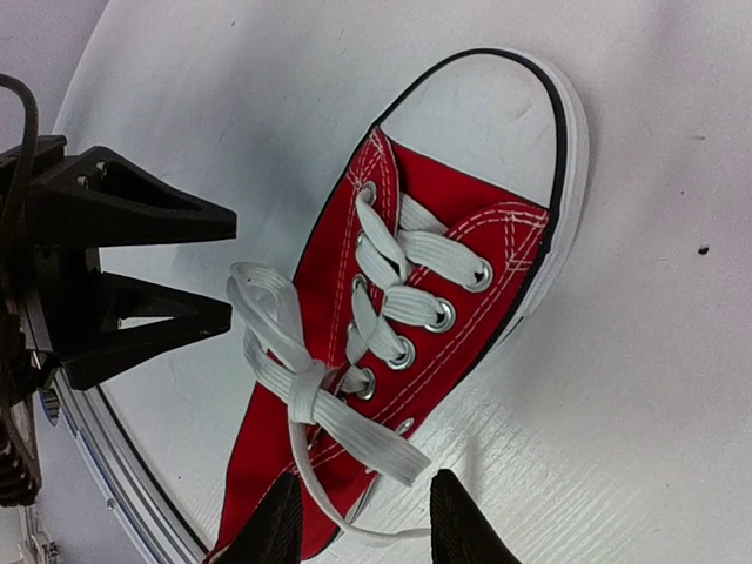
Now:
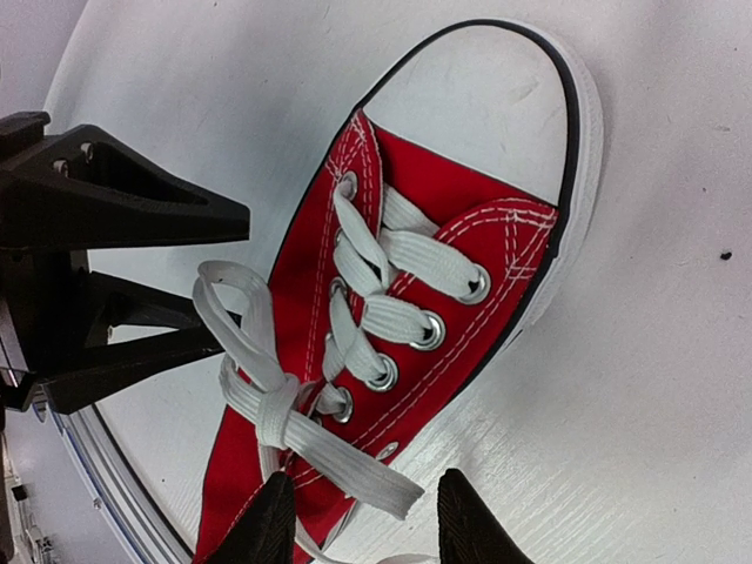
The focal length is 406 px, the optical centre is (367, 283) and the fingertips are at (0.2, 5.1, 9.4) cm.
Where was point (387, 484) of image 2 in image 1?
[405, 459]
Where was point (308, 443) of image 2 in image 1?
[334, 419]
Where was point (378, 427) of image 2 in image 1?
[398, 401]
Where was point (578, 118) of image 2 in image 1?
[566, 133]
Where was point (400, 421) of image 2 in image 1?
[416, 396]
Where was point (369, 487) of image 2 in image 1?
[389, 461]
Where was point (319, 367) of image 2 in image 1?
[342, 353]
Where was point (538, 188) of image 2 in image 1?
[532, 193]
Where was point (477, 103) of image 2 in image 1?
[480, 122]
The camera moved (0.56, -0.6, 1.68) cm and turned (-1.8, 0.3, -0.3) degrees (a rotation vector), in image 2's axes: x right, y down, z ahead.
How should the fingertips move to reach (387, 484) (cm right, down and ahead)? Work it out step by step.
Match in image 1: (405, 459)
Lens distortion: too large to triangulate
Depth by eye ≈ 9.2 cm
Right of the camera ≈ 0.5 cm
Down from the camera ≈ 5.0 cm
Offset = (right, down, depth) − fingertips = (0.5, 5.0, 9.2) − (0.2, 5.1, 9.4) = (0.3, -0.1, -0.2) cm
Is that point where the fingertips would close? yes
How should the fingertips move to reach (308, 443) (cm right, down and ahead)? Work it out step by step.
Match in image 1: (334, 419)
Lens distortion: too large to triangulate
Depth by eye ≈ 10.0 cm
Right of the camera ≈ -1.5 cm
Down from the camera ≈ 4.2 cm
Offset = (right, down, depth) − fingertips = (-1.5, 4.2, 10.0) − (0.2, 5.1, 9.4) = (-1.7, -0.9, 0.6) cm
Is that point where the fingertips would close? maybe
